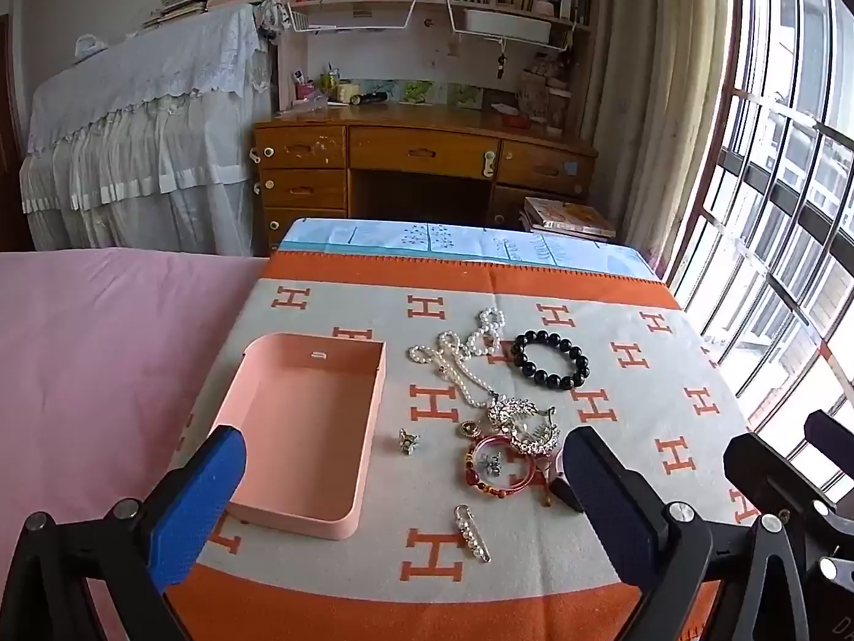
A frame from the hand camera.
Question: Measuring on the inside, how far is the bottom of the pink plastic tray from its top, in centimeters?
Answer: 4.2 centimeters.

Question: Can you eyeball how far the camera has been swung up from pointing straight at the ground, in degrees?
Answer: 50°.

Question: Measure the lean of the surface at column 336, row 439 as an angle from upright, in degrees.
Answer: 89°.

